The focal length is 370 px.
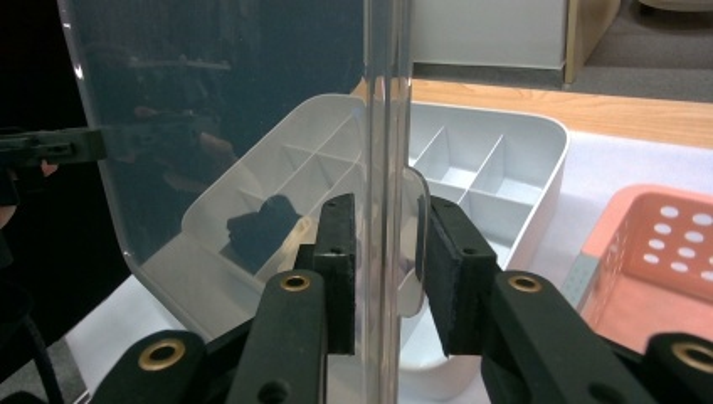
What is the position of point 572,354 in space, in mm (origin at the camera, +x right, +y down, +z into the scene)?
(31, 22, 52)

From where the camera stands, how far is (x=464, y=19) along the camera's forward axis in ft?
4.697

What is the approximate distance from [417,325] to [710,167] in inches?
11.03

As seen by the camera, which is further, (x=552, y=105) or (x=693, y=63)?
(x=693, y=63)

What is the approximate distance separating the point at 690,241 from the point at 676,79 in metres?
1.382

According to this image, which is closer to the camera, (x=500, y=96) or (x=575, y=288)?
(x=575, y=288)

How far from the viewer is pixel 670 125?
0.372 meters

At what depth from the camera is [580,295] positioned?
18.9cm

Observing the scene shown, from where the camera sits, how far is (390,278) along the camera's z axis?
91 mm

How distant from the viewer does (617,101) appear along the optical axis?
41.8 cm

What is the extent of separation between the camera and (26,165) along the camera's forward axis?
0.275 meters

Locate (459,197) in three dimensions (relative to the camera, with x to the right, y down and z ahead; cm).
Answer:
(8.8, -0.3, 30.7)

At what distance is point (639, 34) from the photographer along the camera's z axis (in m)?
1.446

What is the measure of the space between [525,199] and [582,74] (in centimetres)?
136.2

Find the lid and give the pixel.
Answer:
(253, 101)

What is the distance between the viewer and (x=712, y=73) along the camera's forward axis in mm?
1179

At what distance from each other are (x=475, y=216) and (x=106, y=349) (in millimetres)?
400

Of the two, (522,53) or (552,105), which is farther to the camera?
(522,53)
